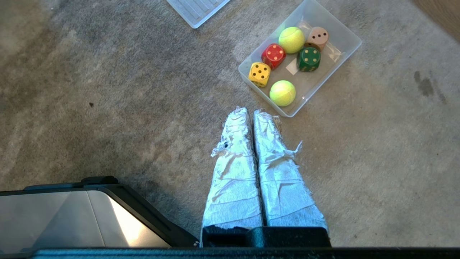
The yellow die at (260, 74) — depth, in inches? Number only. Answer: 22.8
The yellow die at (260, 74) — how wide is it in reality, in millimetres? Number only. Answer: 51
